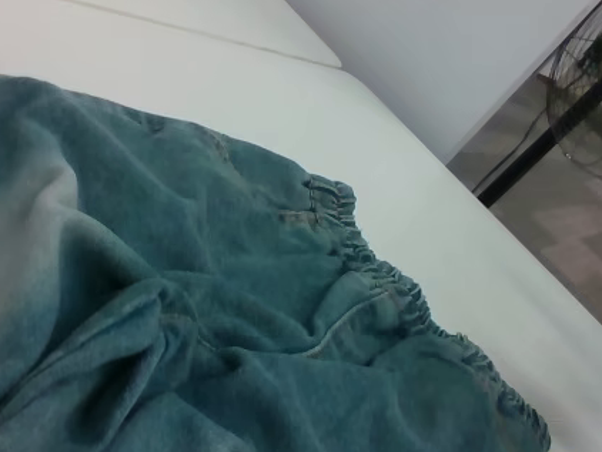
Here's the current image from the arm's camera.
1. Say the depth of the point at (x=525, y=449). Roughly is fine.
That's 43 cm.
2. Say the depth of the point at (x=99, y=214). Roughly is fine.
That's 38 cm.
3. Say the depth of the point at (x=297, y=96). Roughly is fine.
That's 75 cm.
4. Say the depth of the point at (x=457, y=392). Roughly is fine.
That's 44 cm.
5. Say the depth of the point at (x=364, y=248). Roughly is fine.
That's 55 cm.
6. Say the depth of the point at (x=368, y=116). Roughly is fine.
That's 85 cm.
